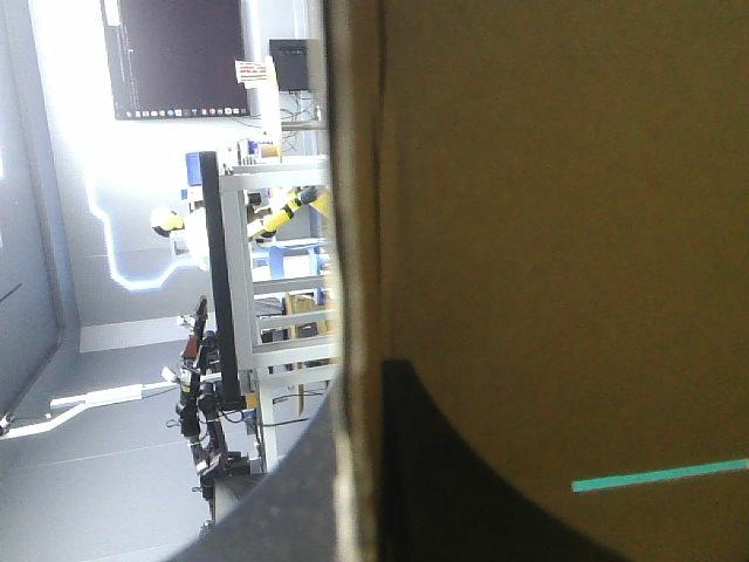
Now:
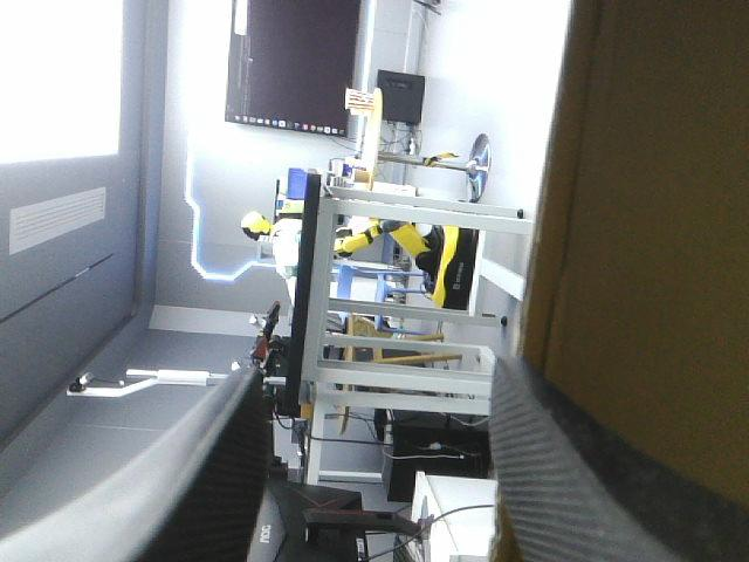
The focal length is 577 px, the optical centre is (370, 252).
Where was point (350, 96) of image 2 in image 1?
[241, 68]
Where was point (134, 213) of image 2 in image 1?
[36, 235]
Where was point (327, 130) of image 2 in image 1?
[227, 111]
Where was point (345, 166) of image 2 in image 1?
[250, 144]
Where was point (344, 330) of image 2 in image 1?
[284, 311]
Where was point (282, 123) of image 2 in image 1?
[179, 112]
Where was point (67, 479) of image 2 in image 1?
[20, 525]
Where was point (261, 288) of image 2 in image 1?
[191, 288]
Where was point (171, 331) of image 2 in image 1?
[105, 351]
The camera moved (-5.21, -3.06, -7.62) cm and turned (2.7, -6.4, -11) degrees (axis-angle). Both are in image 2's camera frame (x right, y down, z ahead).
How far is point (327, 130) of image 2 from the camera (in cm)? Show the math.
In image 1: (227, 111)
Lens distortion: small
Without the rotation = (227, 111) rotated by (-2.7, 6.4, 11) degrees = (321, 124)
Disparity in x = 321 - 327 = -6 px, too small to triangulate
Estimated depth: about 577.0 cm
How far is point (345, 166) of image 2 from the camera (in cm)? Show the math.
In image 1: (250, 144)
Lens distortion: small
Without the rotation = (250, 144) rotated by (-2.7, 6.4, 11) degrees = (336, 159)
Disparity in x = 336 - 345 = -9 px, too small to triangulate
Estimated depth: about 356.8 cm
